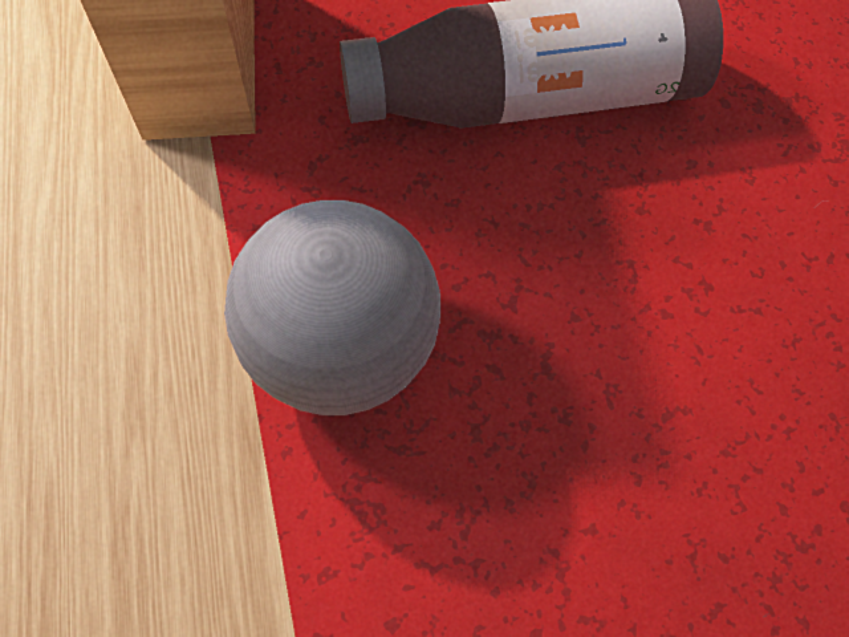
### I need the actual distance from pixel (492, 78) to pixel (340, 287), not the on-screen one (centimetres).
12

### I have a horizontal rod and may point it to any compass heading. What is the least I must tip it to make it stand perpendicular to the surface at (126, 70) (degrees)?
0

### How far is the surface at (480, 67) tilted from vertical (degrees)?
48

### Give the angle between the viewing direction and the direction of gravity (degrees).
26

